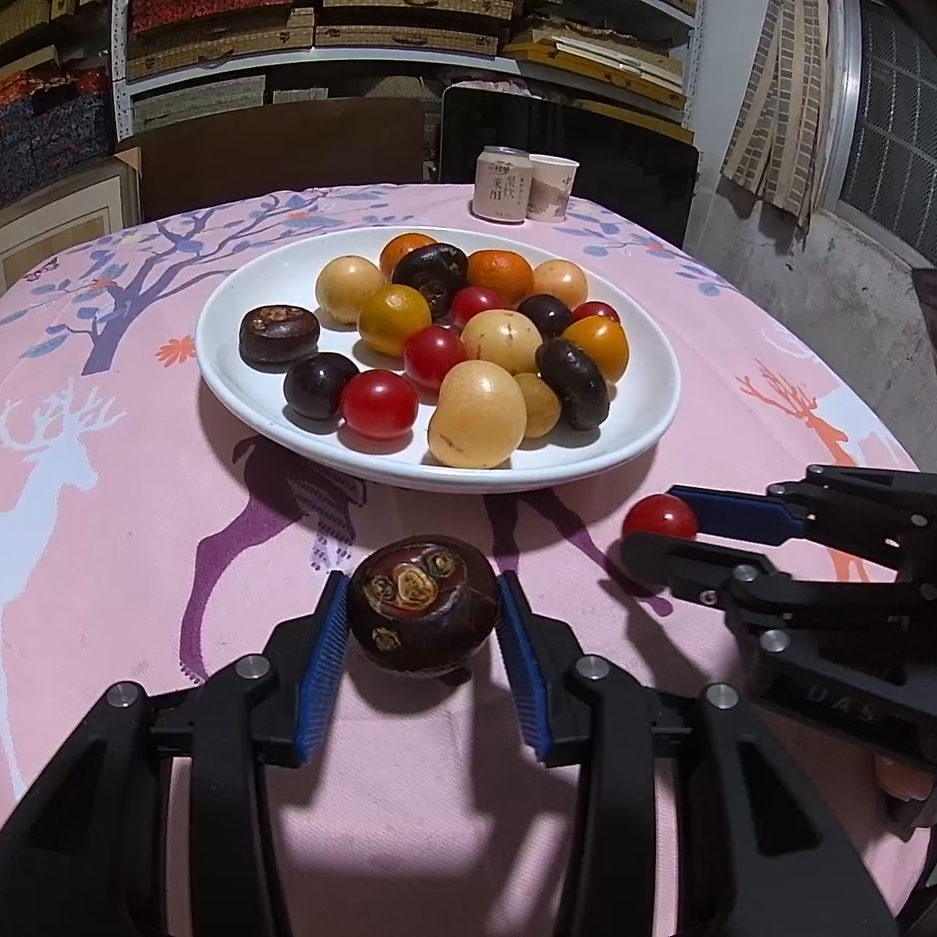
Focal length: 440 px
Seen in the photo, is the dark chestnut at pixel (421, 600) positioned left or right of the dark brown fruit at pixel (273, 333)? Format: JSON Answer: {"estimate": "right"}
depth relative to the camera, the dark brown fruit at pixel (273, 333) vs the dark chestnut at pixel (421, 600): farther or closer? Format: JSON Answer: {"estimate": "farther"}
With respect to the image's vertical axis, is the red tomato at pixel (381, 401) displaced down or up from the dark chestnut at pixel (421, 600)? Format: JSON Answer: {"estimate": "up"}
what move in the camera's directions, left/right, up/down and forward/back, gets the white oval plate at pixel (285, 274) to where the dark chestnut at pixel (421, 600) is? Measure in m. Count right and up and forward as positive. Format: JSON Answer: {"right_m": 0.088, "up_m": -0.160, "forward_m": -0.152}
Which vertical direction in the frame gets the dark chestnut at pixel (421, 600) over to the dark brown fruit at pixel (273, 333)? Format: JSON Answer: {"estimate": "up"}
Hey, can you tell me whether the white oval plate at pixel (285, 274) is closer to the camera or farther from it than the red tomato at pixel (381, 401)? Format: JSON Answer: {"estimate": "farther"}
Assess: is the red tomato at pixel (381, 401) too wide for a finger spread of 0.012 meters? Format: JSON Answer: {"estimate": true}
